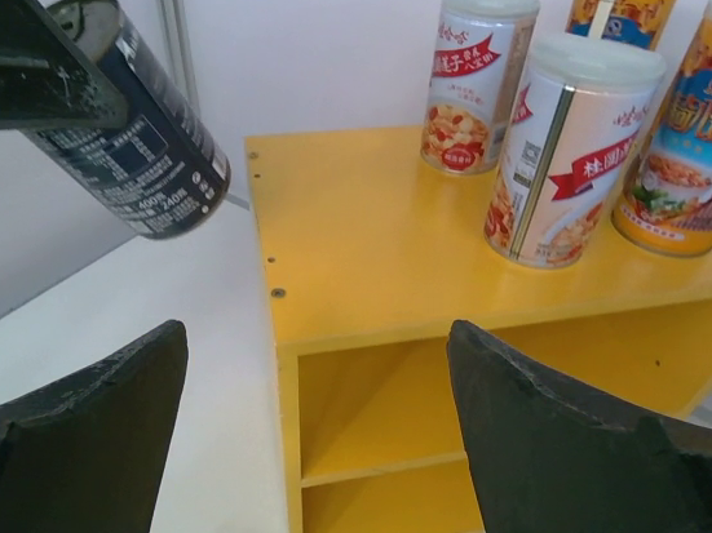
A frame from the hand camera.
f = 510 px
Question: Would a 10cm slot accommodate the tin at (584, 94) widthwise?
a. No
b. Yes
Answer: b

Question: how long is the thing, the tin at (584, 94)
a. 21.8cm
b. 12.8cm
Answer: b

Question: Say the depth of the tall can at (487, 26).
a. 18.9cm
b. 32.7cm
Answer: b

